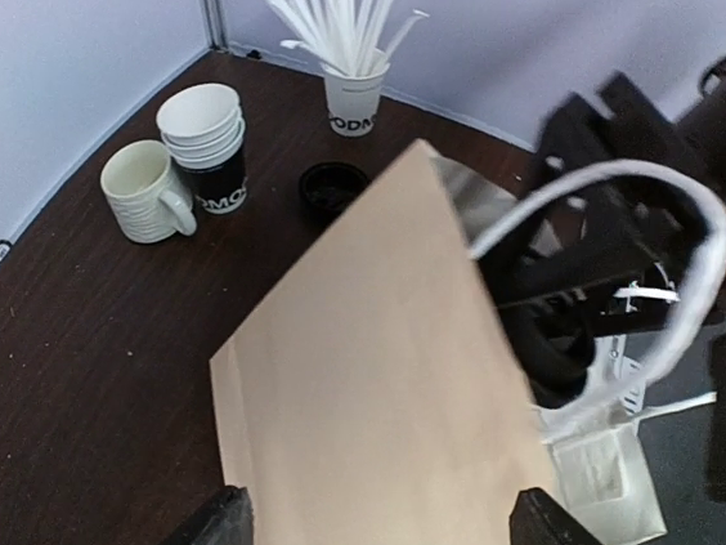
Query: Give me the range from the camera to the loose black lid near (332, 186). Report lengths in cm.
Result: Estimated at 53.9 centimeters.
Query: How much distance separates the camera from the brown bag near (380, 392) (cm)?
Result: That's 18.2 centimeters.
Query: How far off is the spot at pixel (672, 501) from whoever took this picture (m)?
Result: I'd estimate 0.347 meters.
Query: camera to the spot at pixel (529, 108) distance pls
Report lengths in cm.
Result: The camera is 61.9 centimeters from the spot at pixel (529, 108).
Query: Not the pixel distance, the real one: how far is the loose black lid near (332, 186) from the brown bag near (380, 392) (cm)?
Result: 39.4 centimeters
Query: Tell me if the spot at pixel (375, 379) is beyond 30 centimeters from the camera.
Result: No.
